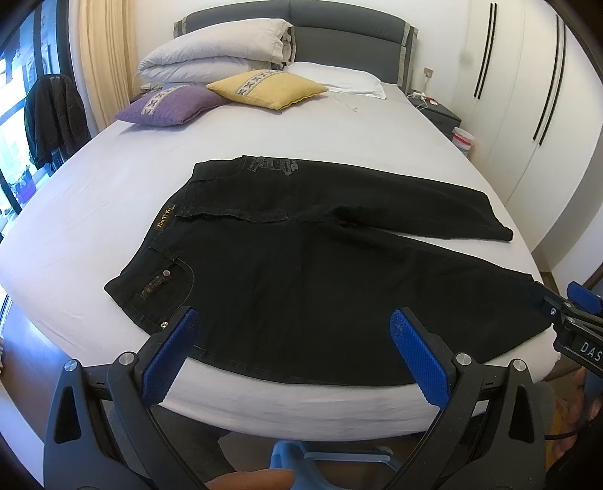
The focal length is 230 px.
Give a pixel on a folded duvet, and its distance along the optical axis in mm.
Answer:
[214,56], 994 mm

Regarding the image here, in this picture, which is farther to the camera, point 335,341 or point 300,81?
point 300,81

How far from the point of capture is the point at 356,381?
0.888 ft

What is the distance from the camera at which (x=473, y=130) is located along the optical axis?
1.47 metres

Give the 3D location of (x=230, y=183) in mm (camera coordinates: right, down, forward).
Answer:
(-139, -140, 489)

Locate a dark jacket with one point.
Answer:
(52,117)

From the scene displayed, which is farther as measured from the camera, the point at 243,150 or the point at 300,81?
the point at 300,81

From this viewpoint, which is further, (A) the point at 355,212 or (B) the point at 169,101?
(B) the point at 169,101

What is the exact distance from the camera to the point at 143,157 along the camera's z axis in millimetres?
630

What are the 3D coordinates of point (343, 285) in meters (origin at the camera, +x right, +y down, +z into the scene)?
(0.077, 0.059, 0.360)

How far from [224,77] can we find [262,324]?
53.85 inches

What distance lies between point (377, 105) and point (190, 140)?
1034 mm

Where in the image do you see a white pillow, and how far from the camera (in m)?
(339, 78), 1.285 m

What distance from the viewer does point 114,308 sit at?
316 millimetres

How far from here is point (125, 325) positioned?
301mm

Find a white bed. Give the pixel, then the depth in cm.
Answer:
(263, 132), 73.3 cm

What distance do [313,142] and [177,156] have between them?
0.43 meters

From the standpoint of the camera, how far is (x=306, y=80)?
3.014 feet

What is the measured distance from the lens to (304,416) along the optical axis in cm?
24.8

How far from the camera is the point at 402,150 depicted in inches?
28.78

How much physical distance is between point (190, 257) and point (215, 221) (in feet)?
0.29
